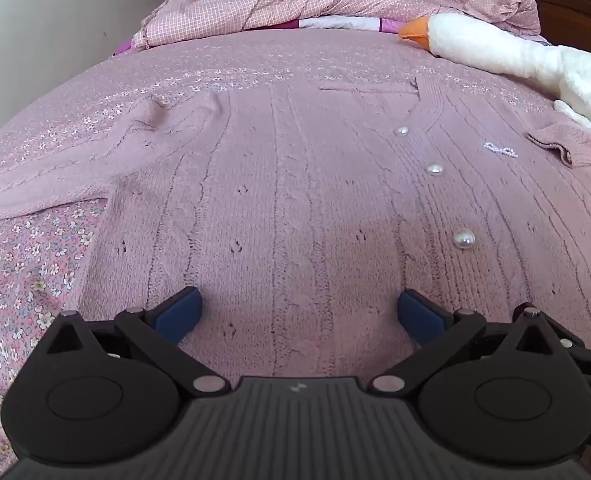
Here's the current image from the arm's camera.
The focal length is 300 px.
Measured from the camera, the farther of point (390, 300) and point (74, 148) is point (74, 148).
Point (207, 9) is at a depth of 78 centimetres.
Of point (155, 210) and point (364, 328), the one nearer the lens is point (364, 328).
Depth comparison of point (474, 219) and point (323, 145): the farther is point (323, 145).
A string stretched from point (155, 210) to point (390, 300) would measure 16 centimetres.
